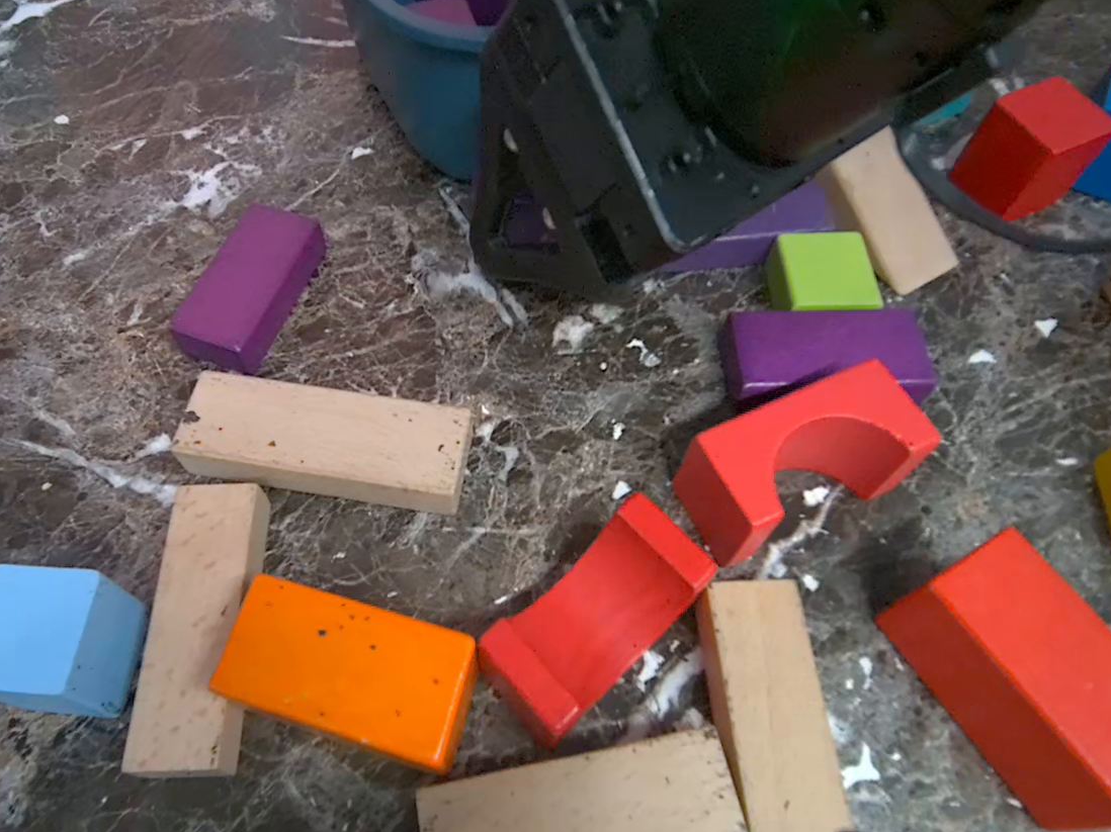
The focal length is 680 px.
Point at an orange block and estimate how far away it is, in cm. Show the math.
Pixel: (350, 668)
Endpoints: (234, 627), (468, 710)
Apparent size = √((468 - 234)² + (710 - 627)²) = 248 px
Actual size ≈ 6.0 cm
Distance from the camera = focal length × actual size / apparent size = 680 × 6.0 / 248 = 16.5 cm
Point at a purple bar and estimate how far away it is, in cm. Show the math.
Pixel: (249, 284)
Endpoints: (204, 364), (294, 212)
Apparent size = √((294 - 204)² + (364 - 212)²) = 177 px
Actual size ≈ 6.2 cm
Distance from the camera = focal length × actual size / apparent size = 680 × 6.2 / 177 = 23.8 cm
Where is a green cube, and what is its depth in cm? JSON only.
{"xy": [823, 269], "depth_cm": 22.9}
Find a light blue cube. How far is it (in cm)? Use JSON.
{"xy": [49, 638], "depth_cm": 16.7}
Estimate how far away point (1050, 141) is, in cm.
23.1
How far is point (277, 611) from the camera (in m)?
0.169
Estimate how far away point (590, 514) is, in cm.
20.9
